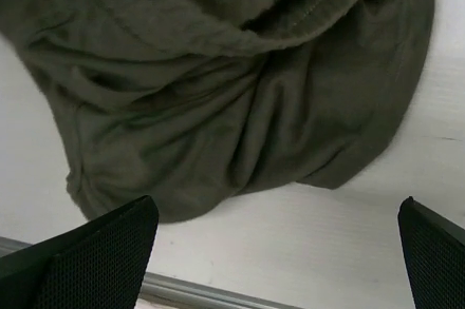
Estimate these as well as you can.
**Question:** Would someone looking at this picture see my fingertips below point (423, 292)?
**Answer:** No

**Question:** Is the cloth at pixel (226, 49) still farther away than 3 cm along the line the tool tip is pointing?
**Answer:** Yes

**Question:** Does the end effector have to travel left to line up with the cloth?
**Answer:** Yes

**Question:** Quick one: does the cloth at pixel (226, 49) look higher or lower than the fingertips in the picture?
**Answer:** Higher

